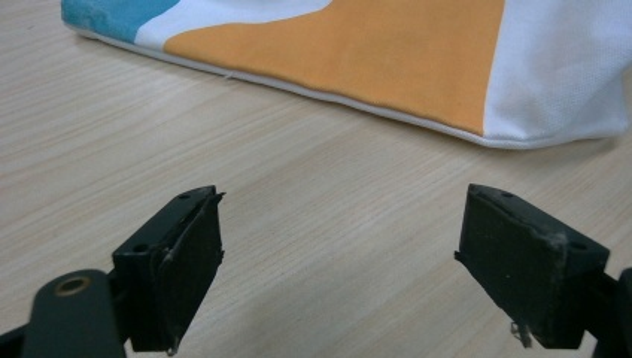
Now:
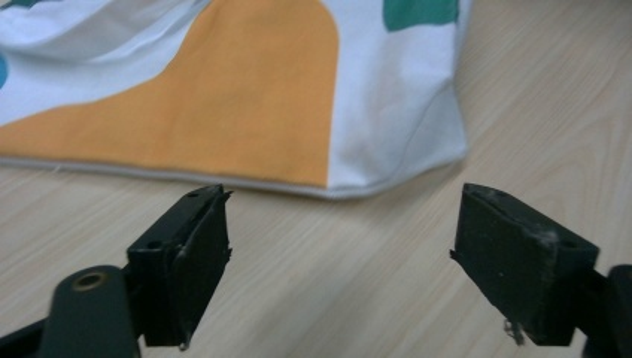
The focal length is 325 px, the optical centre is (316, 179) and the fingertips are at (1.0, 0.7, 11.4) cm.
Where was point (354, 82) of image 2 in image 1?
[517, 44]
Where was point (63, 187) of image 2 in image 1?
[230, 92]
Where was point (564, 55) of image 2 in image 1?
out of view
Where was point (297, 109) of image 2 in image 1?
[455, 60]
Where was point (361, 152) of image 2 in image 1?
[526, 107]
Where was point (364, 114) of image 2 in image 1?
[529, 74]
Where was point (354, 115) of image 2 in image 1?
[516, 74]
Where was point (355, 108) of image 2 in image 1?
[518, 68]
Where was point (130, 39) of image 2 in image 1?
out of view
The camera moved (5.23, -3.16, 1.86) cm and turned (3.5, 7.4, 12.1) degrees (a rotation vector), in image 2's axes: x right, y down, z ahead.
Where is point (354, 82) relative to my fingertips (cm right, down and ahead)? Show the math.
Same point in image 1: (517, 44)
Lens distortion: small
With the camera's turn undone = (517, 44) rotated by (-3.5, -7.4, -12.1) degrees = (432, 43)
Parallax in x = 432 - 354 = 78 px
Pixels from centre = 432 - 316 = 116 px
Depth = (focal length * move right - pixels from centre * move ahead) / parallax = (325 * 5.23 - 116 * 1.86) / 78 = (1699.75 - 215.76) / 78 = 1483.99 / 78 = 19.0 cm
Right of the camera = (x - centre x) * depth / focal length = (354 - 316) * 19.0 / 325 = 2.2 cm
Down from the camera = (y - centre y) * depth / focal length = (82 - 179) * 19.0 / 325 = -5.7 cm
From the fingertips = (right, down, depth) - fingertips = (2.2, -5.7, 19.0) - (1.0, 0.7, 11.4) = (1.2, -6.4, 7.6) cm
Between the fingers? no
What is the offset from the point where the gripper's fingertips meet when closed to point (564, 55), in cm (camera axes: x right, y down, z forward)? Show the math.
Same point in image 1: out of view, so can't triangulate
Depth ≈ 23.5 cm
Right of the camera ≈ 18.2 cm
Down from the camera ≈ -9.0 cm
From the fingertips = (right, down, depth) - fingertips = (18.2, -9.0, 23.5) - (1.0, 0.7, 11.4) = (17.2, -9.7, 12.1) cm
Between the fingers? no
